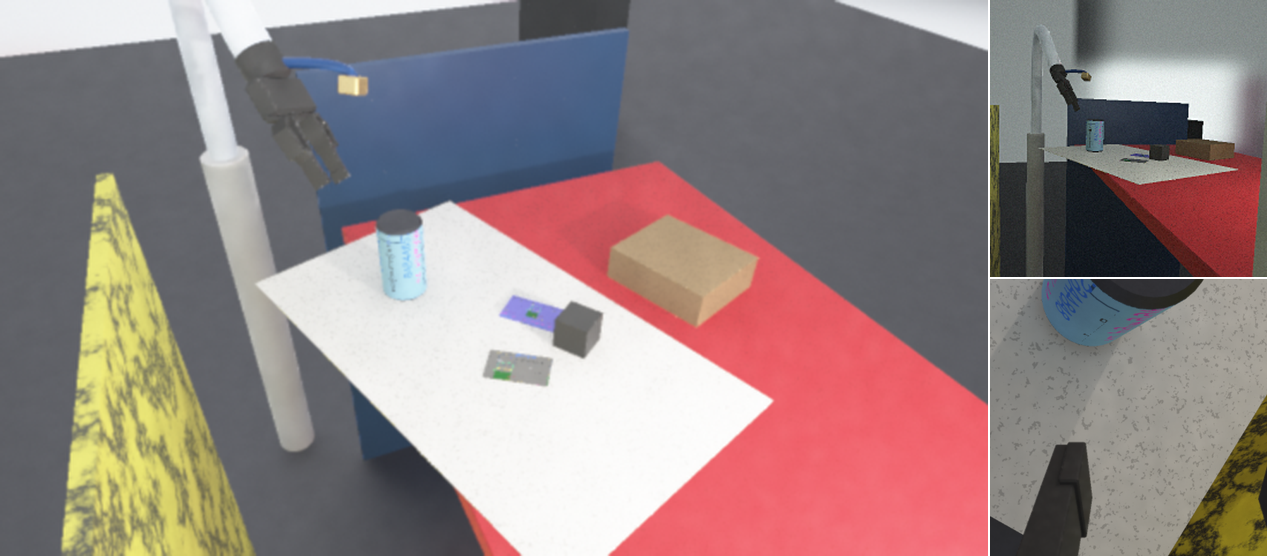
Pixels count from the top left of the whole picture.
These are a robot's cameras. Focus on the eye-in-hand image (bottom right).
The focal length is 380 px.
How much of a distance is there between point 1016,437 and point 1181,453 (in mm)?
125

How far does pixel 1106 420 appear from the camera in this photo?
0.28 meters

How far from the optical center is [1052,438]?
27.1 centimetres

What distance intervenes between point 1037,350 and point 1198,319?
0.13 metres

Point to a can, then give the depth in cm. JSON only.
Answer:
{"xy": [1118, 283], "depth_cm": 15.6}

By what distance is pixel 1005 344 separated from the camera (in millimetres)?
259

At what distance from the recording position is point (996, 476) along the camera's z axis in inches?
10.25

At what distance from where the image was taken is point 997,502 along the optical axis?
0.26 meters

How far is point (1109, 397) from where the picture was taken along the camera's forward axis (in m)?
0.28

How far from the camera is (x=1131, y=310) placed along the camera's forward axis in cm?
16.8

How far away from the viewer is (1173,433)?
0.30 m

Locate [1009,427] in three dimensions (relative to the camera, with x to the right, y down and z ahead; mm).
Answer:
(-80, 7, 262)

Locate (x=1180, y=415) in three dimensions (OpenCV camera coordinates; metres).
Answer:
(0.041, -0.002, 0.300)
